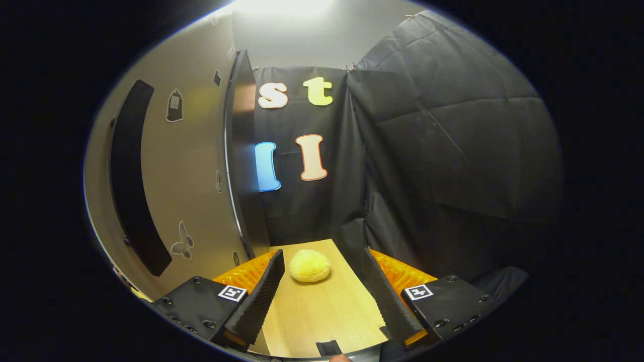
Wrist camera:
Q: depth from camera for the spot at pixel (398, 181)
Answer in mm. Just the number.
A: 702
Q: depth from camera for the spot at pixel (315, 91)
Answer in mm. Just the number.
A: 958
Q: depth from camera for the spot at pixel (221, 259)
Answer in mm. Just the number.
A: 224
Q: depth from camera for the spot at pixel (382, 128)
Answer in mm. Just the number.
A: 721
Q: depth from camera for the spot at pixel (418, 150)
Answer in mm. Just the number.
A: 529
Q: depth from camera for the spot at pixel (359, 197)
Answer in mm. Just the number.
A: 1000
